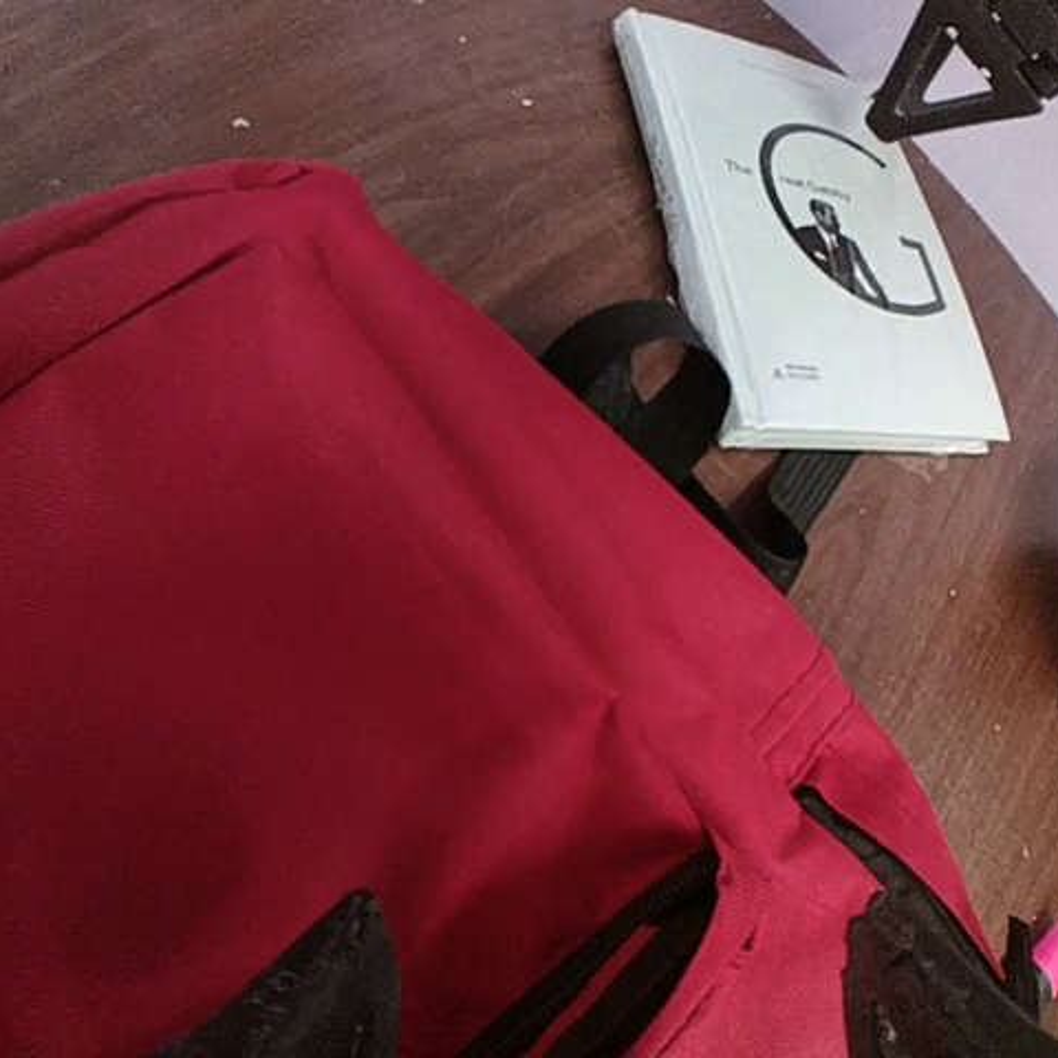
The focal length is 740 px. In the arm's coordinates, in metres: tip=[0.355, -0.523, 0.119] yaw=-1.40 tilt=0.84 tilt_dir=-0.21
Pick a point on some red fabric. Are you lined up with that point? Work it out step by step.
Red fabric: at (289, 607)
Where the gripper would land if lowered vertically: (528, 896)
Error right in the picture: about -0.049 m
Error up in the picture: about 0.050 m
Picture right, in the arm's axes = (cos(yaw), sin(yaw)) = (cos(-1.40), sin(-1.40)) = (0.170, -0.985)
Picture up, in the arm's axes = (-sin(yaw), cos(yaw)) = (0.985, 0.170)
Move = error right * picture right + error up * picture up = -0.049 * (0.170, -0.985) + 0.050 * (0.985, 0.170) = (0.041, 0.057) m
New position = tip + move = (0.355, -0.523) + (0.041, 0.057) = (0.396, -0.466) m
Distance to move = sqrt(0.041^2 + 0.057^2) = 0.070 m
Lined up (within 0.02 m)? 0.070 >= 0.02, so no
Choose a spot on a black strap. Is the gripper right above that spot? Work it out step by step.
Black strap: at (671, 428)
Where the gripper would land if lowered vertically: (528, 896)
Error right in the picture: about 0.046 m
Error up in the picture: about 0.123 m
Picture right, in the arm's axes = (cos(yaw), sin(yaw)) = (cos(-1.40), sin(-1.40)) = (0.170, -0.985)
Picture up, in the arm's axes = (-sin(yaw), cos(yaw)) = (0.985, 0.170)
Move = error right * picture right + error up * picture up = 0.046 * (0.170, -0.985) + 0.123 * (0.985, 0.170) = (0.129, -0.024) m
New position = tip + move = (0.355, -0.523) + (0.129, -0.024) = (0.484, -0.547) m
Distance to move = sqrt(0.129^2 + (-0.024)^2) = 0.131 m
Lined up (within 0.02 m)? 0.131 >= 0.02, so no
